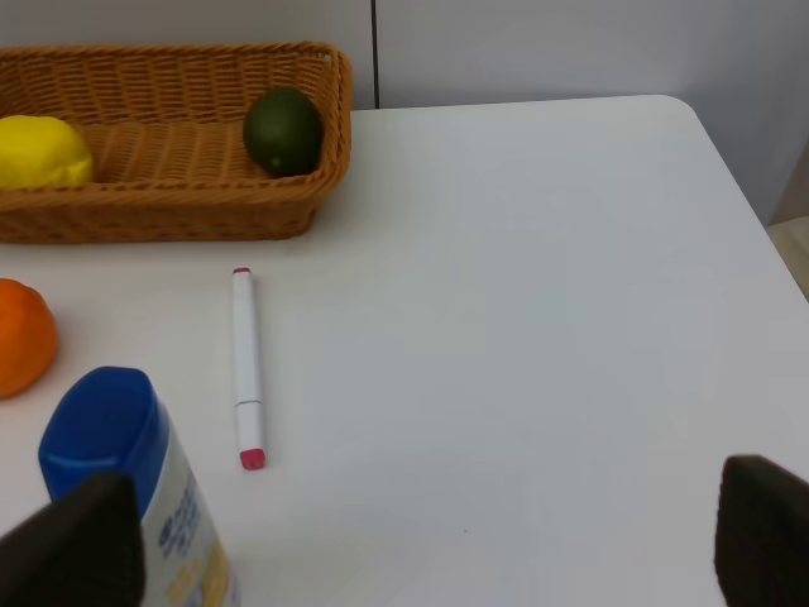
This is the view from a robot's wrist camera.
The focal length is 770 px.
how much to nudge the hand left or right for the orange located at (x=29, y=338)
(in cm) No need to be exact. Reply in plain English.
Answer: To be in line with the orange located at (x=29, y=338), the fingertips should slide 21 centimetres left.
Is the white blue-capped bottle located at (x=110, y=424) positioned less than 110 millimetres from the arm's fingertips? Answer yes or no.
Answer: No
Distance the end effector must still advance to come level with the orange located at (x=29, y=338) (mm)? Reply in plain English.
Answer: For the fingertips to be even with the orange located at (x=29, y=338), the arm must advance 305 millimetres.
